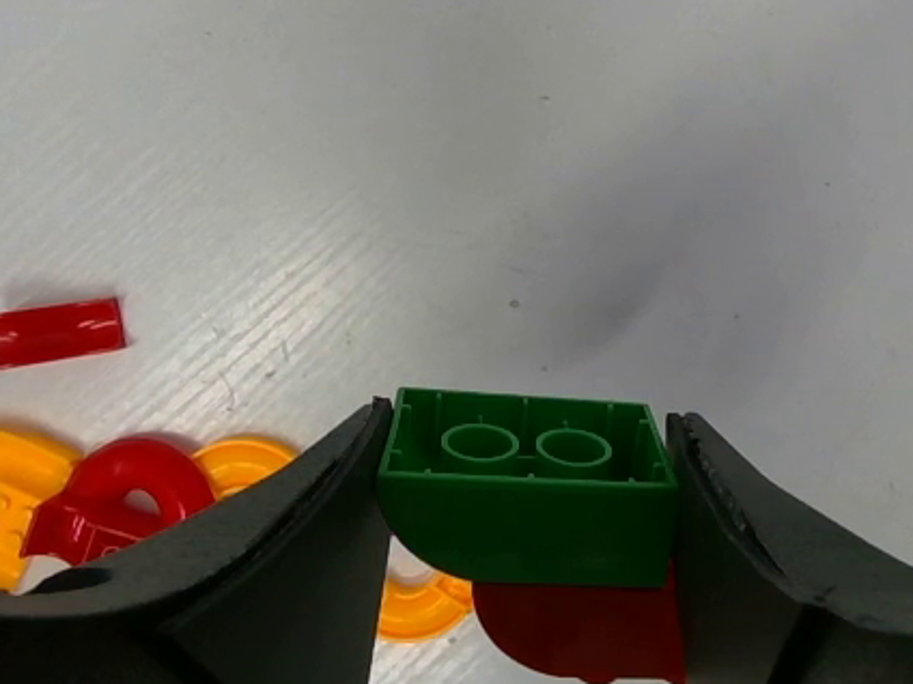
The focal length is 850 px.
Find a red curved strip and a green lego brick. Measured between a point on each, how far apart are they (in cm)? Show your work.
Red curved strip: at (65, 330), depth ≈ 24.0 cm
Green lego brick: at (500, 487), depth ≈ 12.8 cm
Difference across the image ≈ 13.6 cm
Depth difference = 24.0 - 12.8 = 11.2 cm
Straight-line distance = sqrt(difference across the image^2 + depth difference^2) = sqrt(13.6^2 + 11.2^2) = 17.6 cm
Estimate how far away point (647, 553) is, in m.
0.134
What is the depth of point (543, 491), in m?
0.129
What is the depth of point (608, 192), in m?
0.266
